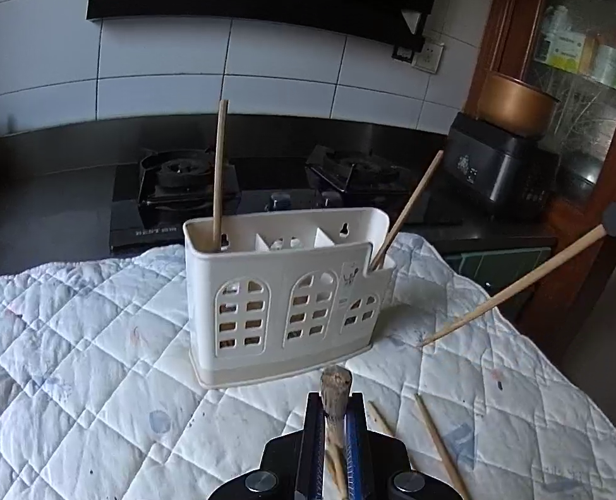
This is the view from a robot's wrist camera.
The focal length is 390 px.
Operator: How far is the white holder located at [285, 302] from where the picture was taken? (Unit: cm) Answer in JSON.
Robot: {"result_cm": 32.5}
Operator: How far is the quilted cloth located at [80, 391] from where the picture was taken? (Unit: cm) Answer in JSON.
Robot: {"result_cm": 31.1}
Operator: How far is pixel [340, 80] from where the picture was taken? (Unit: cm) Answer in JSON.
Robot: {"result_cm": 109.3}
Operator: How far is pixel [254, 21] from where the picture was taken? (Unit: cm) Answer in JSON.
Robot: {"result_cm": 90.7}
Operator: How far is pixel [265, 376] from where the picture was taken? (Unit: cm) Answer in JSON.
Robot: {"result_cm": 36.3}
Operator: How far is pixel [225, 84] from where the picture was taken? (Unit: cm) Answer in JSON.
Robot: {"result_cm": 97.4}
